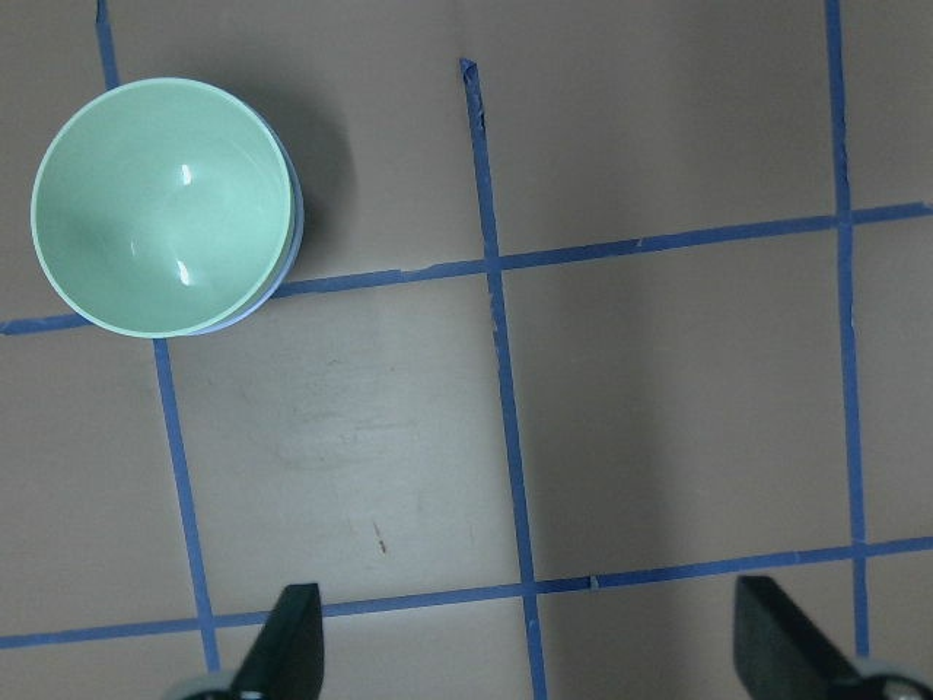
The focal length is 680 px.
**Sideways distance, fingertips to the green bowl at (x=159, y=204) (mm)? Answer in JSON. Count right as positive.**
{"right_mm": -220}

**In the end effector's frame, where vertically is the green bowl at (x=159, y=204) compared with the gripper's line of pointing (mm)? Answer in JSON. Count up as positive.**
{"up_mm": 122}

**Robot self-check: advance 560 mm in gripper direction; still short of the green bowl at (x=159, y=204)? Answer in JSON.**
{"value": false}

